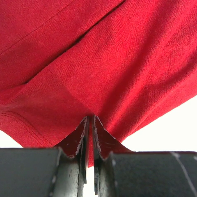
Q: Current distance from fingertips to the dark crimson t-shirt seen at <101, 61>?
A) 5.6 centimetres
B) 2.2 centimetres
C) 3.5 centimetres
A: A)
